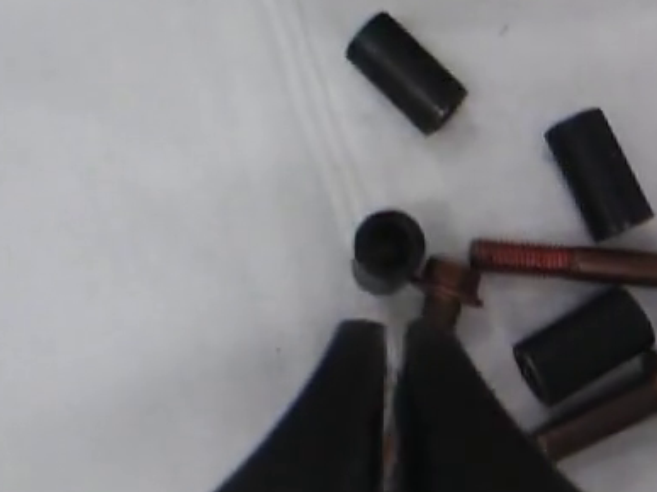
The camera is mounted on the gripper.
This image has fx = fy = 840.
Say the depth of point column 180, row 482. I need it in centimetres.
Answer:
around 23 centimetres
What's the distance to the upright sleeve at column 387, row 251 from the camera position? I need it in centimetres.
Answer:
around 21 centimetres
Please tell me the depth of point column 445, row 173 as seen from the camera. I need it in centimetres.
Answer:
around 24 centimetres
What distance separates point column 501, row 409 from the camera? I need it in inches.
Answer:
around 4 inches
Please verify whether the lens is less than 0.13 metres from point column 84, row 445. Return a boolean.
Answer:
false
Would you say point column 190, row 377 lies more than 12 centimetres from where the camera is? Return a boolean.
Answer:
true
